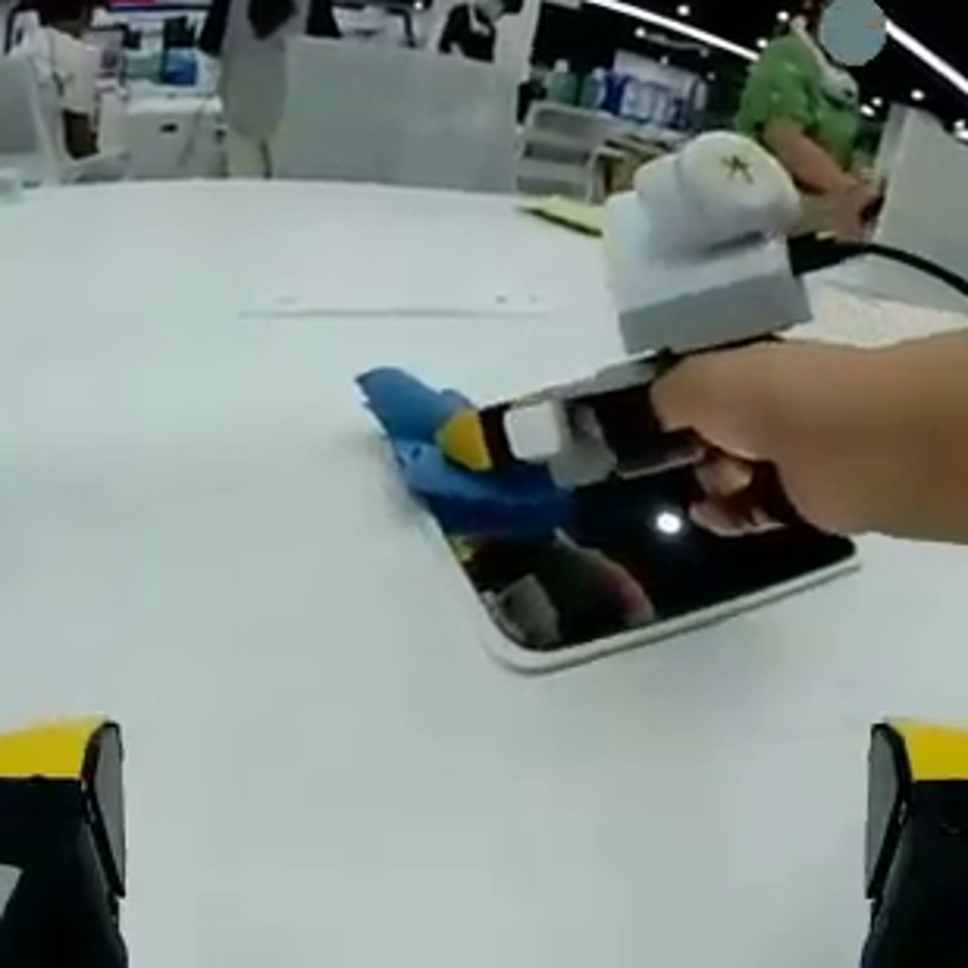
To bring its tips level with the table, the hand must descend 0.088 m.
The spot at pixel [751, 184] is 0.182 m above the table.
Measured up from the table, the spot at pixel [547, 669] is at 0.000 m.
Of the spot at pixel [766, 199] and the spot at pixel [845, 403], the spot at pixel [766, 199] is higher.
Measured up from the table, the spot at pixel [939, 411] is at 0.143 m.
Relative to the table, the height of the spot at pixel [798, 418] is 0.119 m.
